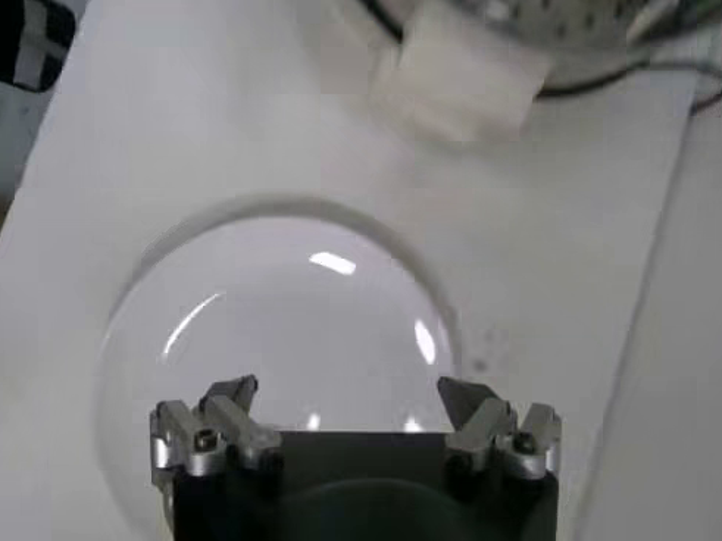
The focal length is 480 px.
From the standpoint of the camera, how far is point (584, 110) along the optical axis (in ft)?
1.677

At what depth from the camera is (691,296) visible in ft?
1.610

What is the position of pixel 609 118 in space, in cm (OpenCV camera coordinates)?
(25.6, -15.8, 51.7)

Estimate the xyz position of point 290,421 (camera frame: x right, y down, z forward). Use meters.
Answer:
(-0.065, 0.136, 0.431)

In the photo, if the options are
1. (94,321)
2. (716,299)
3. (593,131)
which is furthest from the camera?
(593,131)

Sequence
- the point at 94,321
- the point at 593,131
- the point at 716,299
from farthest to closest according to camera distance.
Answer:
1. the point at 593,131
2. the point at 716,299
3. the point at 94,321

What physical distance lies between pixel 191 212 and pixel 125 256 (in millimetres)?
68

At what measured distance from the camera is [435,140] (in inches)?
18.60

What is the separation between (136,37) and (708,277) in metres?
0.574

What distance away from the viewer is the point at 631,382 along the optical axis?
51.6cm

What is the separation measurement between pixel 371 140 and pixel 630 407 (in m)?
0.380

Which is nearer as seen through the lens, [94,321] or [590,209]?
[94,321]

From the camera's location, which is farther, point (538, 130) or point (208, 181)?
point (538, 130)

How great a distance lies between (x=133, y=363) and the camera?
1.275 ft

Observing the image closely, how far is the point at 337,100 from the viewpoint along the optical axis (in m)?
0.450

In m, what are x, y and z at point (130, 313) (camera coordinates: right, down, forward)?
(-0.191, 0.036, 0.382)

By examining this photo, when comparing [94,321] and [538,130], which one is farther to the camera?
[538,130]

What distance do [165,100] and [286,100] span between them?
107mm

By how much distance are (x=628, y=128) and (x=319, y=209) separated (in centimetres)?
34.0

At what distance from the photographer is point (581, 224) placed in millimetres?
508

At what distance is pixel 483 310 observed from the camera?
480 mm

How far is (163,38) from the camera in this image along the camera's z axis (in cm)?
41.5

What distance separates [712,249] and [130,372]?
1.802 ft
